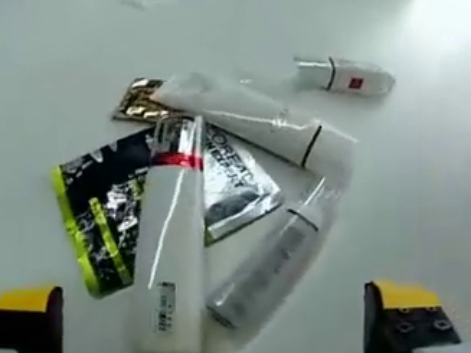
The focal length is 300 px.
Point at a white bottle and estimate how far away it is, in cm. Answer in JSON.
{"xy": [169, 288], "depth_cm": 15.0}
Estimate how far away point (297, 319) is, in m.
0.174
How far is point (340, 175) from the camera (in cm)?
23.2
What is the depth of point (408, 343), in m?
0.060
